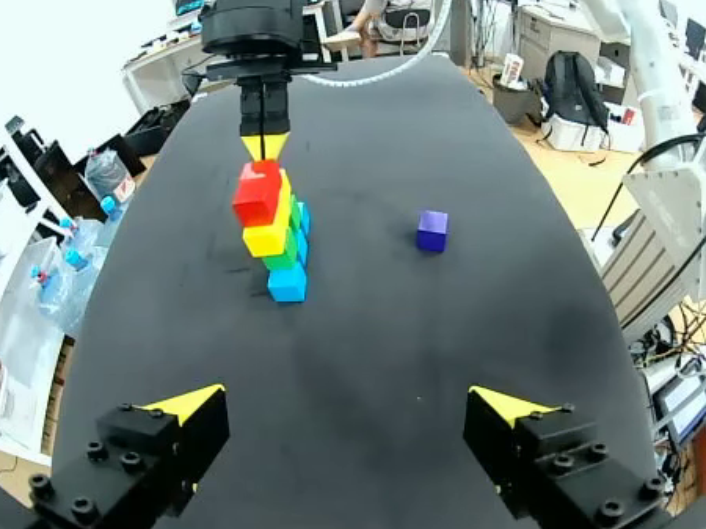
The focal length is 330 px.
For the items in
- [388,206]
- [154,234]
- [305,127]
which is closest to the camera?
[388,206]

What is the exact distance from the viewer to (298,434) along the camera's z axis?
25.7cm

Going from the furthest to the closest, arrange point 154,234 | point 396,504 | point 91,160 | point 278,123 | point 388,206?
point 91,160, point 154,234, point 388,206, point 278,123, point 396,504

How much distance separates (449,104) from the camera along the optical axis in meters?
0.551

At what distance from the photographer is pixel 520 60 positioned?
1.512 m

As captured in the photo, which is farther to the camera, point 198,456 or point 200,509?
point 200,509

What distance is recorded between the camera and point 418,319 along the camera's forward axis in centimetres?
30.9

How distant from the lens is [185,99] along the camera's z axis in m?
2.264

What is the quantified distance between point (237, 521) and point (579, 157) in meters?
2.164

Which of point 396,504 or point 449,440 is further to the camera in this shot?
point 449,440

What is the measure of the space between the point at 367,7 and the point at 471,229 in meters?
2.114

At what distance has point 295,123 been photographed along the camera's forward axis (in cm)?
56.6

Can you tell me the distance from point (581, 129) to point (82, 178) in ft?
10.108

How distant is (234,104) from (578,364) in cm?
80.5

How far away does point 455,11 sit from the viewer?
85.62 inches

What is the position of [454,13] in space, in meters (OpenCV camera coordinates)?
(0.912, -2.231, 2.210)

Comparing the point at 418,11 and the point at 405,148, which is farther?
the point at 418,11

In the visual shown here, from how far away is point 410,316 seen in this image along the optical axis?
313 millimetres

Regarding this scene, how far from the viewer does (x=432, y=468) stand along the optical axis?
22.6cm

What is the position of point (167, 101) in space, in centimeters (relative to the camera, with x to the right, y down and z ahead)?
(-184.7, -165.1, 263.9)

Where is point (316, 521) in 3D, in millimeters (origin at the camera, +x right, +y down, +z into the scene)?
(-29, 209, 208)

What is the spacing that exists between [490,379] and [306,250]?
23.9 centimetres

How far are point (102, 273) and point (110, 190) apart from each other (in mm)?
1788
